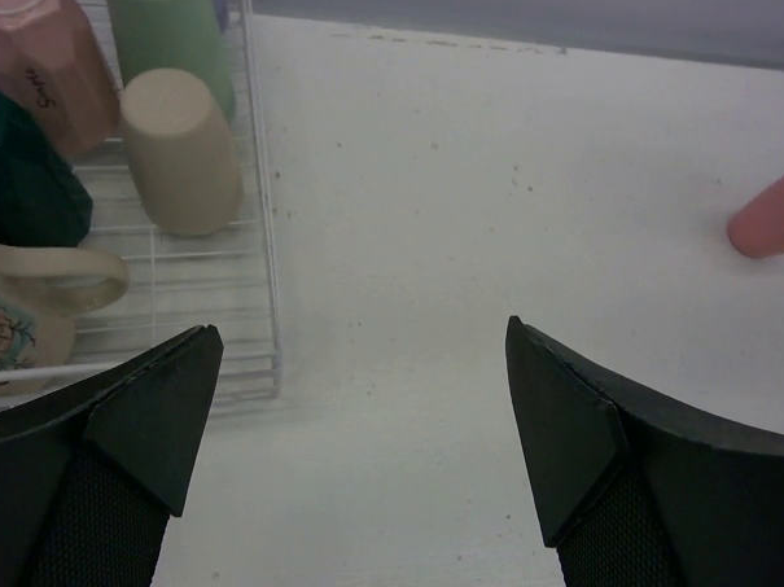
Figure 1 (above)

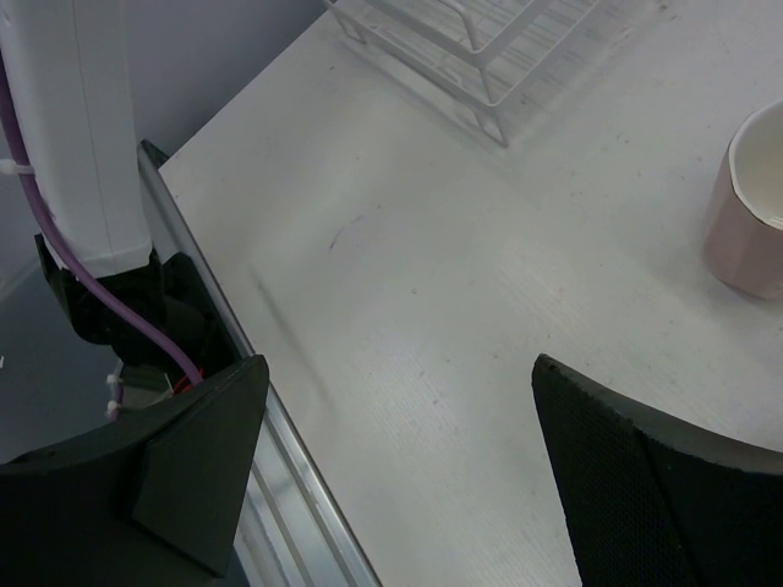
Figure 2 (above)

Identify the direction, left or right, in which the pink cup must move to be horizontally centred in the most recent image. Left
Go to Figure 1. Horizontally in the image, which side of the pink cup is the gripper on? Right
